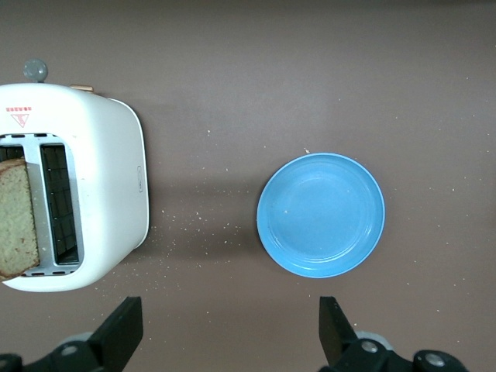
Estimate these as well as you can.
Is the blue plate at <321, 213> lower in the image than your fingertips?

no

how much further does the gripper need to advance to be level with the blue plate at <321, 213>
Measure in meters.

approximately 0.316 m

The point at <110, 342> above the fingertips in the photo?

no

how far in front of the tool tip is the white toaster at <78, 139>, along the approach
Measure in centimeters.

approximately 14.3 cm

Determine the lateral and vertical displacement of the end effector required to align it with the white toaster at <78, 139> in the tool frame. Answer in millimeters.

left: 162 mm, up: 100 mm

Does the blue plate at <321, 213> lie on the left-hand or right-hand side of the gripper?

right

